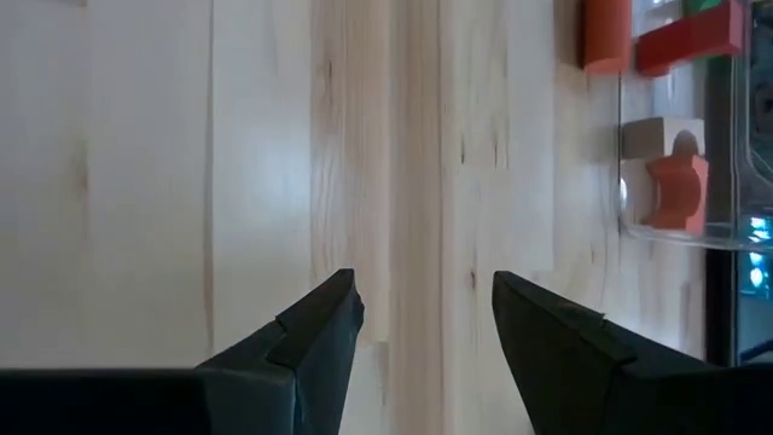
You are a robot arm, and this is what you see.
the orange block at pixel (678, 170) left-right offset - right: 22 centimetres
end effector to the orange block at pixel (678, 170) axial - 21 centimetres
